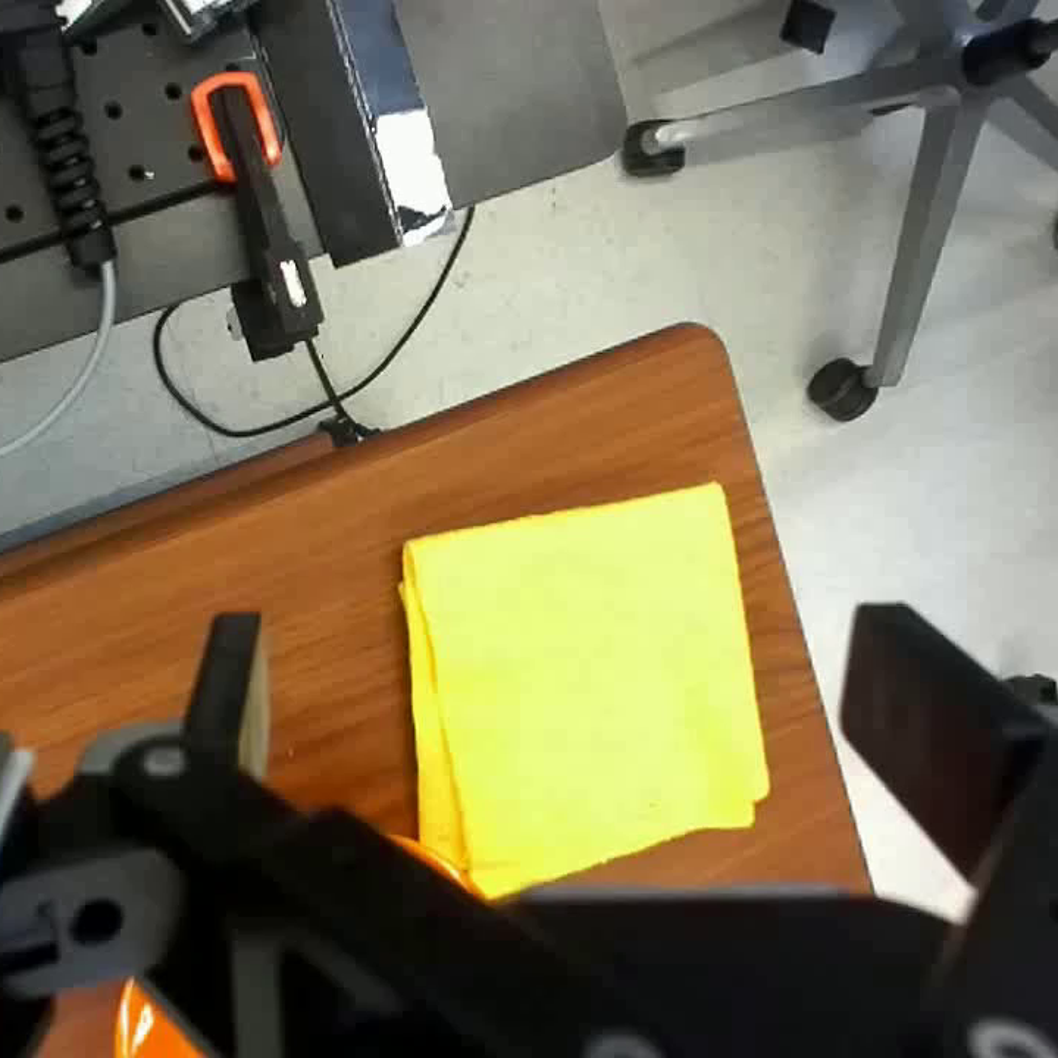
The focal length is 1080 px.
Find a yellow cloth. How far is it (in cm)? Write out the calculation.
Location: (585, 695)
Edge pixels: (545, 516), (608, 859)
Span in pixels = √((608 - 545)² + (859 - 516)²) = 349 px
Real span ≈ 15.6 cm
Distance from the camera = focal length × real span / span in pixels = 1080 × 15.6 / 349 = 48.3 cm
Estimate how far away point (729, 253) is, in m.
1.272
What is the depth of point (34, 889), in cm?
10.7
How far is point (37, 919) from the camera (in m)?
0.109
